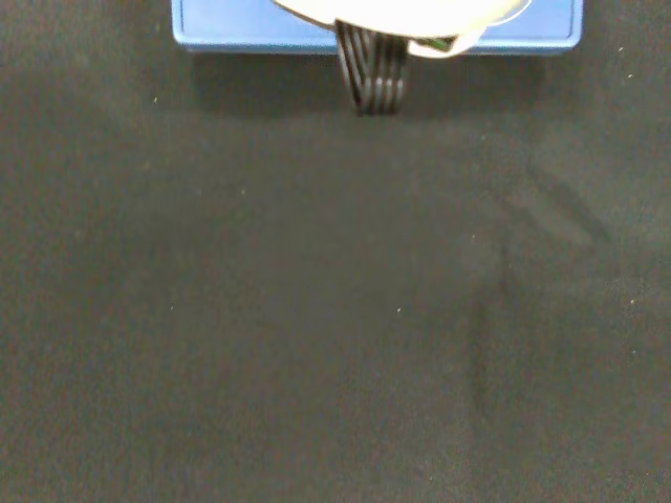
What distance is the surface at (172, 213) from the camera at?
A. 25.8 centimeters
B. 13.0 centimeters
A. 25.8 centimeters
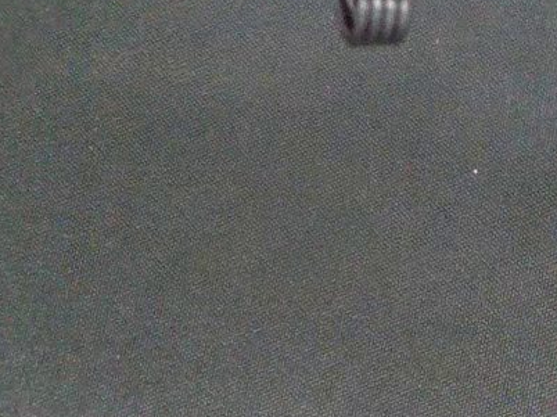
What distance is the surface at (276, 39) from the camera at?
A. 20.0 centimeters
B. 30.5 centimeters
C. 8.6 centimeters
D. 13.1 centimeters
A. 20.0 centimeters
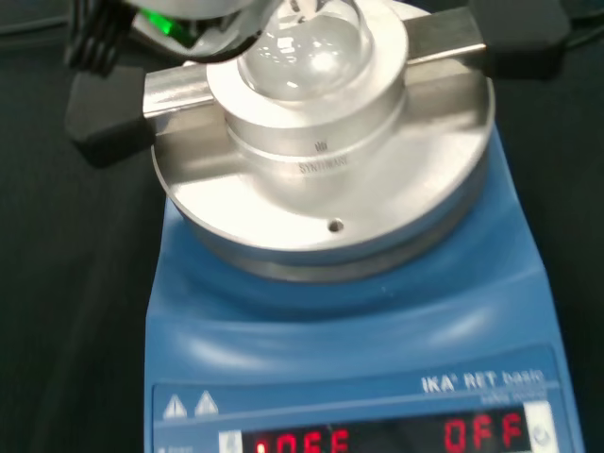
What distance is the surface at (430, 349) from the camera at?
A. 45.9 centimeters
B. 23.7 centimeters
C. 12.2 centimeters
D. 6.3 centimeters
B. 23.7 centimeters
